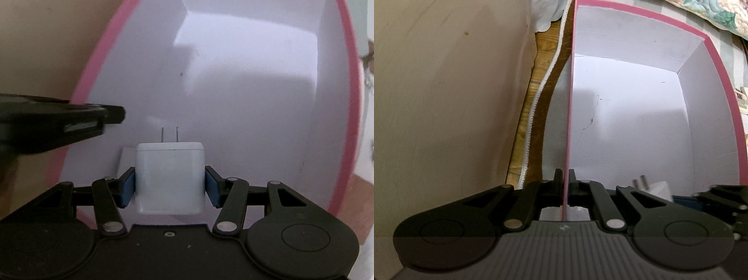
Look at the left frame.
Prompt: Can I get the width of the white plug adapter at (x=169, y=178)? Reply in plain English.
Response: In reality, the white plug adapter at (x=169, y=178) is 4.5 centimeters wide.

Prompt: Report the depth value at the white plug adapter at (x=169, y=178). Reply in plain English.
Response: Seen from the camera, the white plug adapter at (x=169, y=178) lies at a depth of 12.0 centimeters.

